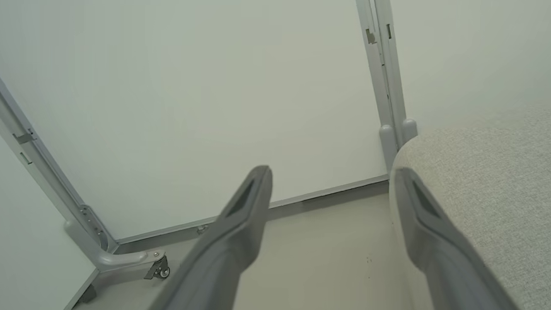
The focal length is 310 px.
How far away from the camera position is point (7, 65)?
0.879 meters

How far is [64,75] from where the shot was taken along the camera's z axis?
2.872ft

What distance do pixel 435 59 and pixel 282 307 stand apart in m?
0.715

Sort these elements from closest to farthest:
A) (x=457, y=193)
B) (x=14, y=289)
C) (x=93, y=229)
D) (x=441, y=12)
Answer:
(x=457, y=193)
(x=441, y=12)
(x=14, y=289)
(x=93, y=229)

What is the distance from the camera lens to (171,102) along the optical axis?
878 mm

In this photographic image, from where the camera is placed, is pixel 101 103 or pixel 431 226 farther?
pixel 101 103

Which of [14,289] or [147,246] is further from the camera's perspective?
[147,246]

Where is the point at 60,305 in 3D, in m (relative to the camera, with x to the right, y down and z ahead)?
(-0.547, 0.385, 0.860)

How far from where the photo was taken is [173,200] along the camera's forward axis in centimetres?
102.0

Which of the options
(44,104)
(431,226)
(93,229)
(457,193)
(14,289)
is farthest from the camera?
(93,229)

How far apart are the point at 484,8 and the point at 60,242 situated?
125.1cm

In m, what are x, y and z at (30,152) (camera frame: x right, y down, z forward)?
(-0.651, -0.006, 0.909)

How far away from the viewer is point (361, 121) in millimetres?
839

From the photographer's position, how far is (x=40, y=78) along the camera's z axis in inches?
34.89

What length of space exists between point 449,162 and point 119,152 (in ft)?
2.913

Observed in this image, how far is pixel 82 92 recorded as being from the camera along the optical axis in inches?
35.13

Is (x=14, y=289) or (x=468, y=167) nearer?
(x=468, y=167)

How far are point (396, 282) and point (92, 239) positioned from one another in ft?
2.792

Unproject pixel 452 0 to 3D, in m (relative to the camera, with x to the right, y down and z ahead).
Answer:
(0.421, -0.371, 0.675)

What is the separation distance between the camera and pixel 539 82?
72.3cm

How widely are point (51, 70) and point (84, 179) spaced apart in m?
0.327

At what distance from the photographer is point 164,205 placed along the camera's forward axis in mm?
1032

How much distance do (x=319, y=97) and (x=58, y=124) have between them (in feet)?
2.402
